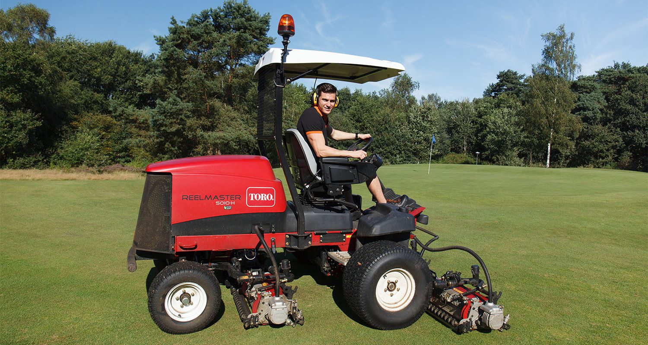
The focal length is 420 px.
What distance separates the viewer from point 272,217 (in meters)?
3.87

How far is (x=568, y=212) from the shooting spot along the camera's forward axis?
10.6 m

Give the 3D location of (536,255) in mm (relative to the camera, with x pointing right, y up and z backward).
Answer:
(3256, -1266, -6480)

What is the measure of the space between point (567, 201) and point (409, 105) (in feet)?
164

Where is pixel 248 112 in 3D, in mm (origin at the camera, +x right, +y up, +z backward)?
(-6133, 4875, -34250)

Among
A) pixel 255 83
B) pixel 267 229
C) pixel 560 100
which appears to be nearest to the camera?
pixel 267 229

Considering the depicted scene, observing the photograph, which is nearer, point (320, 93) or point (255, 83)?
point (320, 93)

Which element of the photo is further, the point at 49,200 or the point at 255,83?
the point at 255,83

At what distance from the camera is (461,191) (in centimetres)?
1623

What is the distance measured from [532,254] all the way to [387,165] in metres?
29.6

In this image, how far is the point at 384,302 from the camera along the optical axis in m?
3.81

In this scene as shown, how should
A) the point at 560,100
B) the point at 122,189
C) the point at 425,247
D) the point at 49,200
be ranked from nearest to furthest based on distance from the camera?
the point at 425,247
the point at 49,200
the point at 122,189
the point at 560,100

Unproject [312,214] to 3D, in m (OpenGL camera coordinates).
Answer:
(-0.11, -0.40, -4.02)

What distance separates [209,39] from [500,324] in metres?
30.3

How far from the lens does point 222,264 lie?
4043mm

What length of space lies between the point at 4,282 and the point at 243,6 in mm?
29728

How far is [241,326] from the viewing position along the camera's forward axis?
378cm

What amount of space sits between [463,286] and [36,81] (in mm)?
41262

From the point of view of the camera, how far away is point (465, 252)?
6.62 metres

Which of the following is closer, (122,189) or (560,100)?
(122,189)

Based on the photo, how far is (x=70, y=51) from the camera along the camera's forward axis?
4612 cm

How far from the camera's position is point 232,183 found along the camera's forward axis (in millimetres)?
3713

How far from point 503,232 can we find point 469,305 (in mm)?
4968
